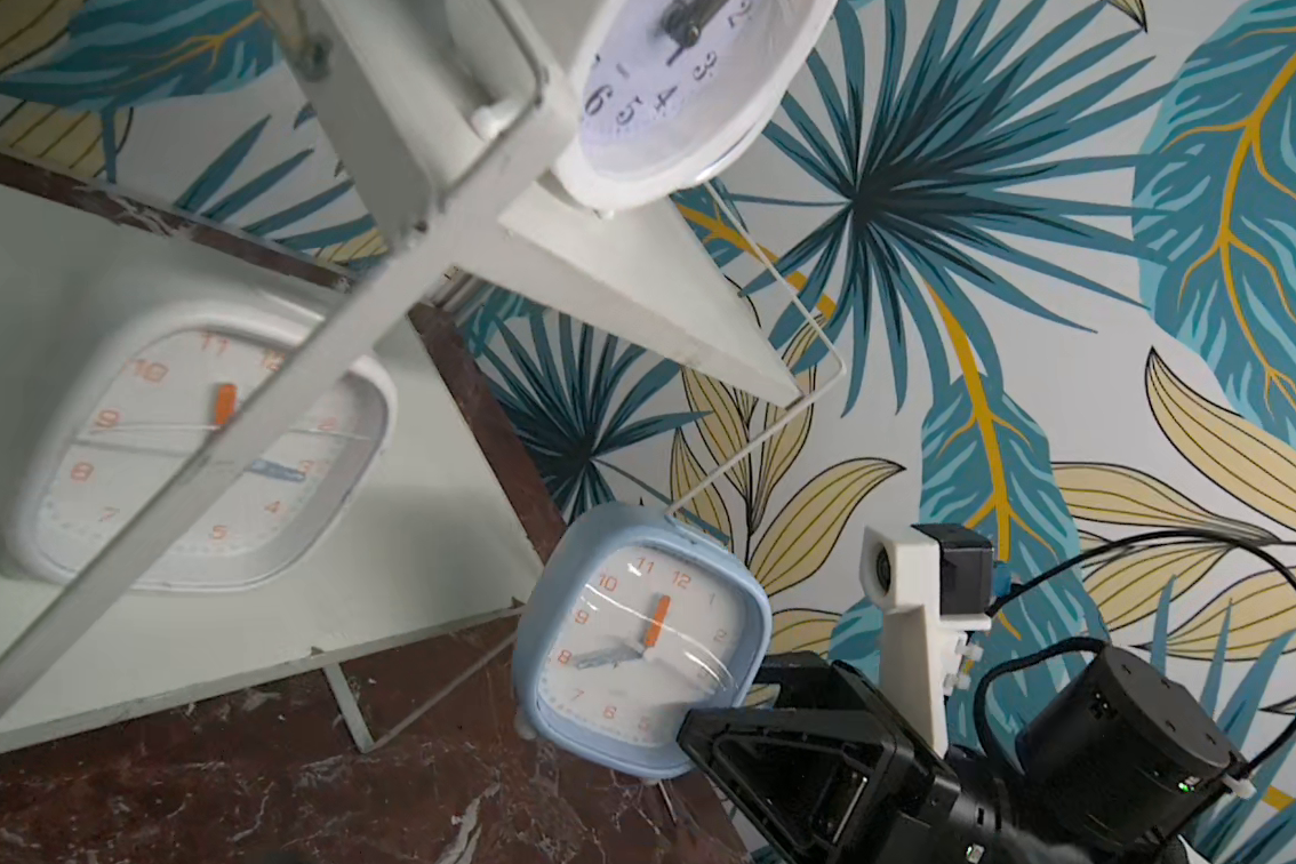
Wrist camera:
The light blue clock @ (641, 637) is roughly 10 cm across.
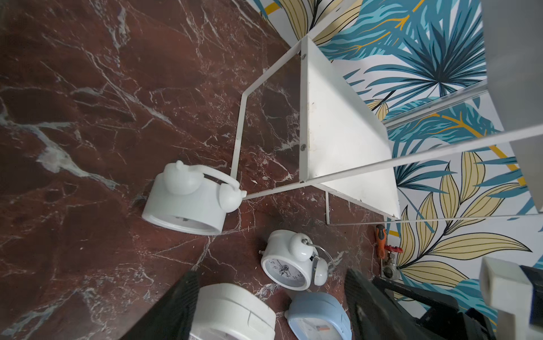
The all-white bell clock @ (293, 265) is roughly 10 cm across.
